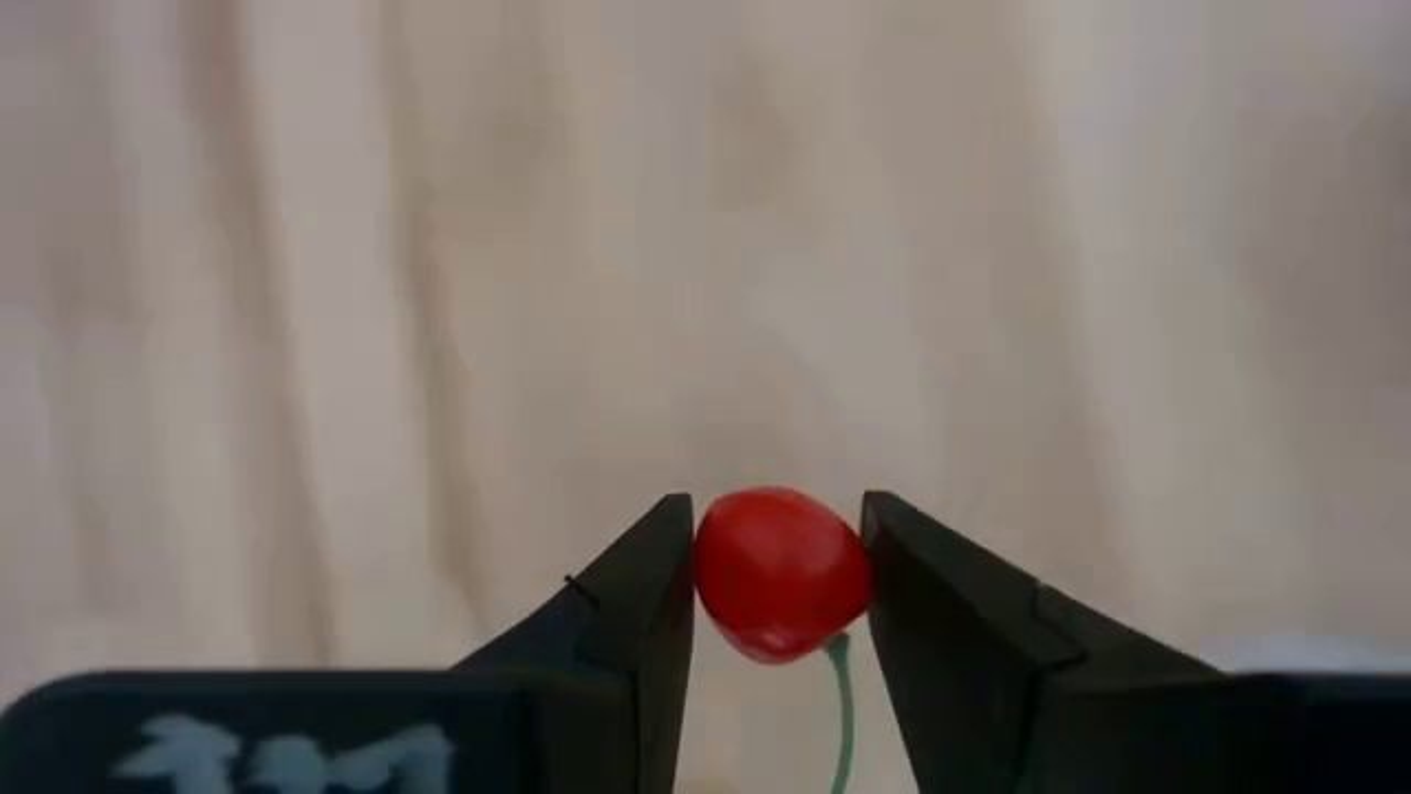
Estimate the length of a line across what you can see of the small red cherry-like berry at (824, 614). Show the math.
True span ≈ 1.9 cm
Endpoints: (758, 661), (872, 582)
Span in pixels = √((872 − 758)² + (661 − 582)²) = 139 px
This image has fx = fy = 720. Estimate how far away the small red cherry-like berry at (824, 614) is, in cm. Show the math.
Distance from the camera = focal length × true span ÷ span in pixels = 720 × 1.9 ÷ 139 = 9.8 cm
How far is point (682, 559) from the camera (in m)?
0.08
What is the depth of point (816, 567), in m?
0.09
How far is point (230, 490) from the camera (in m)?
0.22
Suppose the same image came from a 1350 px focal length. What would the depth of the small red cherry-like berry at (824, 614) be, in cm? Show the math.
Distance from the camera = focal length × true span ÷ span in pixels = 1350 × 1.9 ÷ 139 = 18.5 cm
